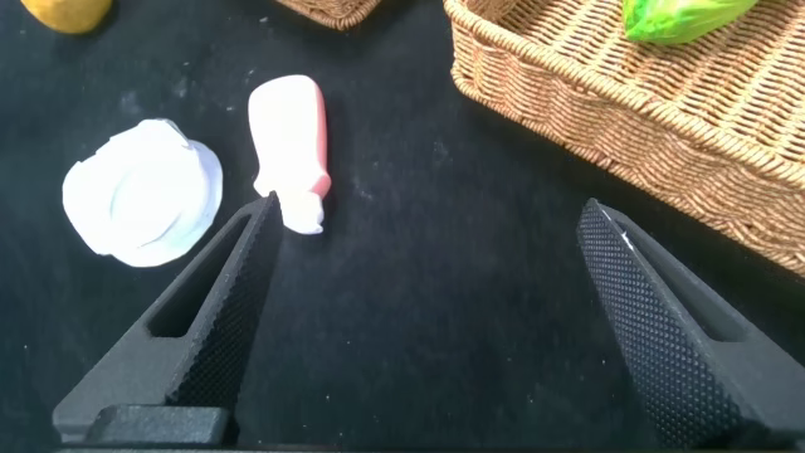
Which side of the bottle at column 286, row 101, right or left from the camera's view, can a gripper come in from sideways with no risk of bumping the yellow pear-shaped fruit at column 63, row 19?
Right
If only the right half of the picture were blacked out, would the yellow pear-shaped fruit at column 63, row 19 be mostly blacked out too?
No
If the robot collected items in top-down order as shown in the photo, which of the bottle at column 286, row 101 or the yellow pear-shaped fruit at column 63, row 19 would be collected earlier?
The yellow pear-shaped fruit
